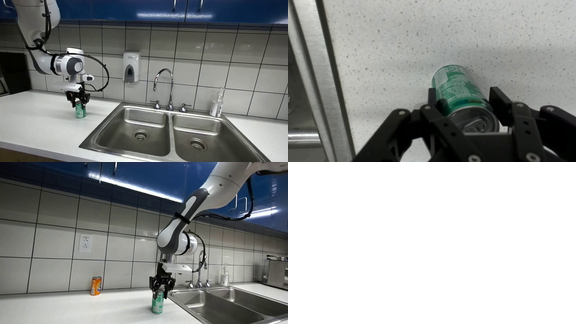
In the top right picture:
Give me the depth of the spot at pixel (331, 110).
Somewhere near 237 mm.
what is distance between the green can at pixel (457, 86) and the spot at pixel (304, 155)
About 414 mm apart.
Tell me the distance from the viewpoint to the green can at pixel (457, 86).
158 mm, roughly.
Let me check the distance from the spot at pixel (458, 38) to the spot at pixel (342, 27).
145 mm
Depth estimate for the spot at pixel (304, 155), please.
Approximately 371 mm.
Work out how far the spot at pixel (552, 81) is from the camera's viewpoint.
Roughly 251 mm from the viewpoint.
